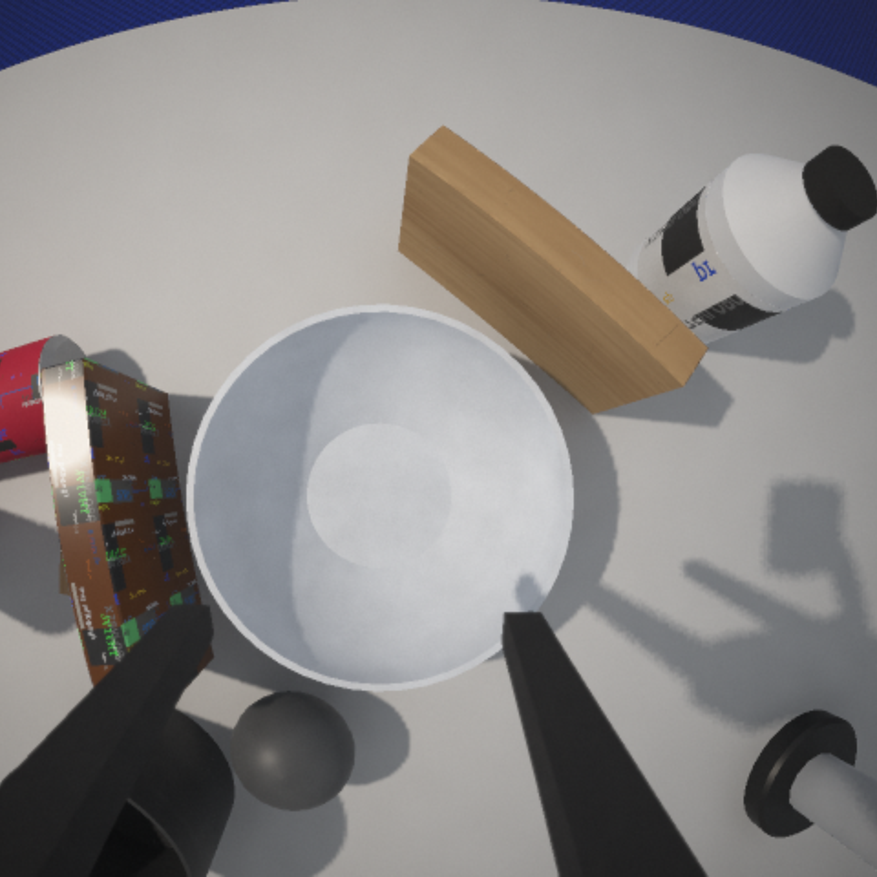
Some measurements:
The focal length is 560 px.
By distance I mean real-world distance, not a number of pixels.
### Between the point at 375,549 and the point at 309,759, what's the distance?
3.9 in

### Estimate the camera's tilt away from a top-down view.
8°

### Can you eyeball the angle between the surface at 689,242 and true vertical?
0°

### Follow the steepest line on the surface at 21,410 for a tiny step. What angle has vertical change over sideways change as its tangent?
22°

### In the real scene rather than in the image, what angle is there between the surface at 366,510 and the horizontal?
0°

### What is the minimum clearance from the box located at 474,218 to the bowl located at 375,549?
1.0 in

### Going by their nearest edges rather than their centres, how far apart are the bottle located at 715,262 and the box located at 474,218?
1.5 in

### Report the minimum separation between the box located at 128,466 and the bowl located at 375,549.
0.8 in

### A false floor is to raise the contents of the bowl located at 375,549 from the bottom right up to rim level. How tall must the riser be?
2.1 in

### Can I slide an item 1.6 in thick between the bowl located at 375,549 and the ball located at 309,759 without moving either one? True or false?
False

